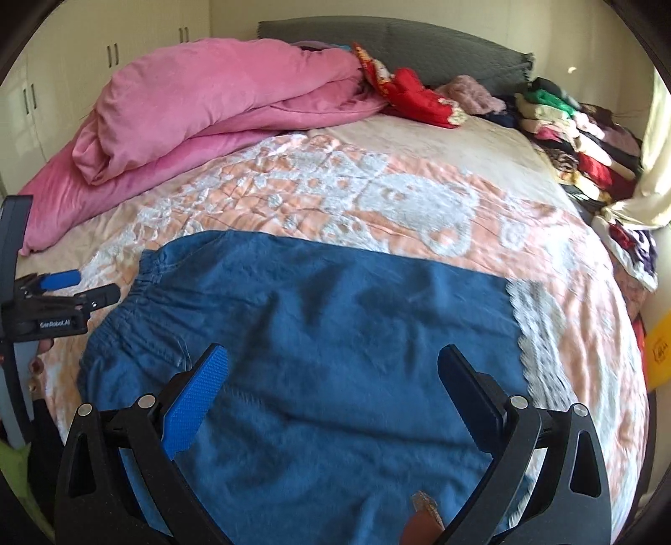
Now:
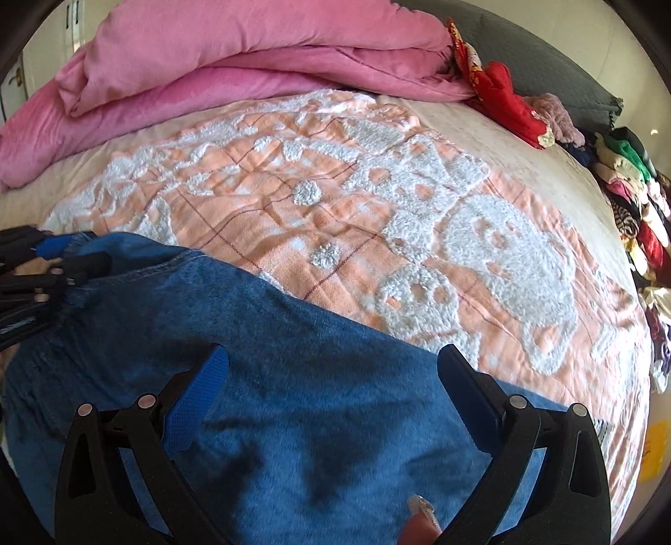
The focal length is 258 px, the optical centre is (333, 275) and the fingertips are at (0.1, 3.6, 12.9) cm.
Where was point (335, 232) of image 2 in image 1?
[293, 212]
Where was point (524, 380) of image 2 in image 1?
[429, 258]
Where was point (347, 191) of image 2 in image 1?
[296, 194]
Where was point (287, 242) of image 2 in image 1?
[270, 220]
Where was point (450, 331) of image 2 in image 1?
[365, 241]
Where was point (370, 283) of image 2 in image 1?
[315, 230]
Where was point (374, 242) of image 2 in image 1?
[313, 211]
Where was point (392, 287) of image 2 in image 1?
[327, 229]
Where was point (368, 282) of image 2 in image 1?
[314, 229]
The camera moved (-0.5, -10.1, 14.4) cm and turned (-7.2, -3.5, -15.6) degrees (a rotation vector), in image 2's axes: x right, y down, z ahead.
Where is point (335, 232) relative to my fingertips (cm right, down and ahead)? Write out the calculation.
Same point in image 1: (293, 212)
Lens distortion: small
With the camera's turn undone = (293, 212) rotated by (7.2, 3.5, 15.6) degrees = (331, 170)
Disparity in y = 170 - 232 = -62 px
Pixels from centre = 170 - 275 = -105 px
Depth = (focal length * move down - pixels from centre * move ahead) / disparity = (258 * (-10.1) - (-105) * 14.4) / (-62) = (-2605.8 - (-1512)) / (-62) = -1093.8 / (-62) = 17.6 cm
Right of the camera = (x - centre x) * depth / focal length = (335 - 333) * 17.6 / 258 = 0.1 cm
Down from the camera = (y - centre y) * depth / focal length = (232 - 275) * 17.6 / 258 = -2.9 cm
Offset = (right, down, depth) - fingertips = (0.1, -2.9, 17.6) - (0.1, 3.6, 12.9) = (0.0, -6.5, 4.7) cm
Between the fingers? no
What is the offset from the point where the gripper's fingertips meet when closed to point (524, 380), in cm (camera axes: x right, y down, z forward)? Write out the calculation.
Same point in image 1: (429, 258)
Lens distortion: too large to triangulate
Estimated depth: about 14.3 cm
Right of the camera: about 14.5 cm
Down from the camera: about 8.0 cm
Offset = (right, down, depth) - fingertips = (14.5, 8.0, 14.3) - (0.1, 3.6, 12.9) = (14.4, 4.4, 1.4) cm
Between the fingers? no
